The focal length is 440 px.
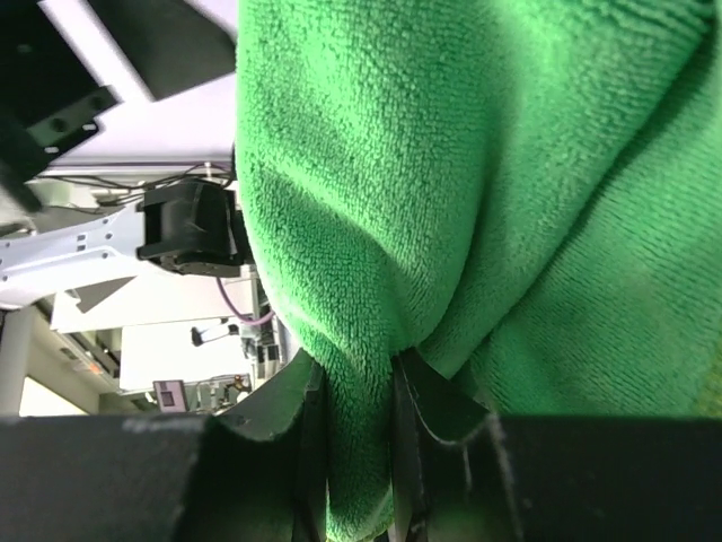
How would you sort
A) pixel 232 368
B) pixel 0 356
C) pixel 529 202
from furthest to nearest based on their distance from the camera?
pixel 0 356 → pixel 232 368 → pixel 529 202

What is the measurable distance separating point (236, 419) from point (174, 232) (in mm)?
367

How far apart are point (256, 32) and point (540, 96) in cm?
6.6

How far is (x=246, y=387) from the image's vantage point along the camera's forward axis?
297.3 cm

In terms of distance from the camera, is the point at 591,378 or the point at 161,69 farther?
the point at 161,69

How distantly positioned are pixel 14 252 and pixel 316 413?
0.47 m

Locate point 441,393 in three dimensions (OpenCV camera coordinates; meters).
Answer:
(0.015, 0.023, 0.086)

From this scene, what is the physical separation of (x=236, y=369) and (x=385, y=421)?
9.807ft

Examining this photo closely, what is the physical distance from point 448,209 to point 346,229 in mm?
25

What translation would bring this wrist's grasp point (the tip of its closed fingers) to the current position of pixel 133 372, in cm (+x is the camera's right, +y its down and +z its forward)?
(-157.4, 63.4, 283.1)

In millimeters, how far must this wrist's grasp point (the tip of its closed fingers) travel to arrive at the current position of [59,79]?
180

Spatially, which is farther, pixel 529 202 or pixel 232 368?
pixel 232 368

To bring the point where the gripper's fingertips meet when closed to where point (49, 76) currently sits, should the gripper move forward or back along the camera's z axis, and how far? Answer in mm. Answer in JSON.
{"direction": "forward", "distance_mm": 44}

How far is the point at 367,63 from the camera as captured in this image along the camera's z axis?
92 mm

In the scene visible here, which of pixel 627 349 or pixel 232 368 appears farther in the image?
pixel 232 368

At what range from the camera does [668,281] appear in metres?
0.10

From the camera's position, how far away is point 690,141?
0.09 m

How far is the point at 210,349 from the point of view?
9.668 ft

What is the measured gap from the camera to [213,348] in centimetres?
294.5

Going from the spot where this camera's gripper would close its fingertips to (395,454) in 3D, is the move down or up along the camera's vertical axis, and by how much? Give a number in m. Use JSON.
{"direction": "down", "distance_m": 0.024}

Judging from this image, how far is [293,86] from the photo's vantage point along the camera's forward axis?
0.10 metres

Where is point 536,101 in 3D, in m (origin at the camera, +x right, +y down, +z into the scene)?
(0.040, -0.041, 0.103)

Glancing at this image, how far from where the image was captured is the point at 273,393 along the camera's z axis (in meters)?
0.09

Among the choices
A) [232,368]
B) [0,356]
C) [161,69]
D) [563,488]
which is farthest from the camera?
[0,356]

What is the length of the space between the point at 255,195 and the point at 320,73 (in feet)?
0.10

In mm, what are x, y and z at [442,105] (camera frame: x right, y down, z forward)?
(17, -38, 98)

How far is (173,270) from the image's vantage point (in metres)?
0.42
